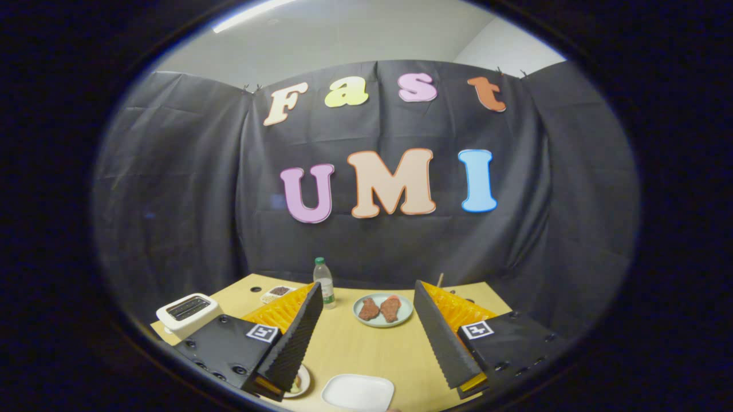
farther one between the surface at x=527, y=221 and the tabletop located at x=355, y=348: surface at x=527, y=221
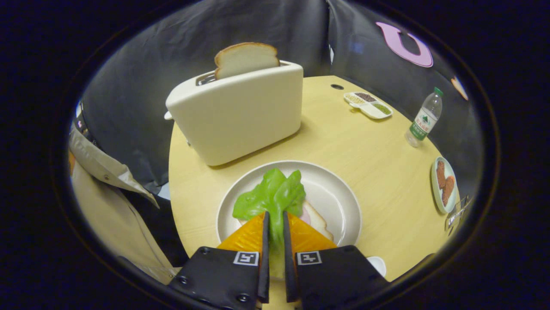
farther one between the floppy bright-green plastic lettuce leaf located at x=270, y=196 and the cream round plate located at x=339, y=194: cream round plate
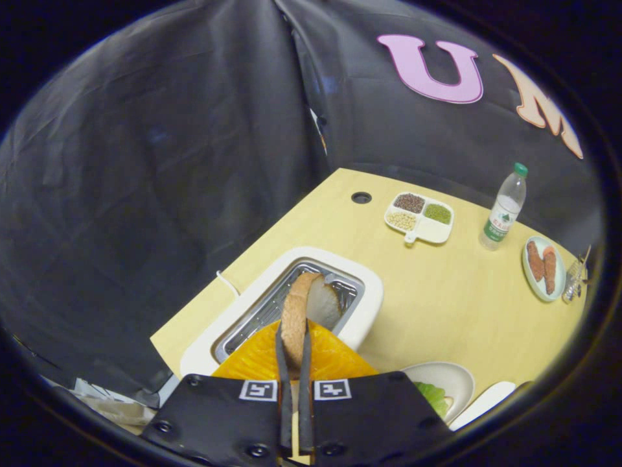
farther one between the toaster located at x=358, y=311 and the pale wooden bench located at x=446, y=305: pale wooden bench
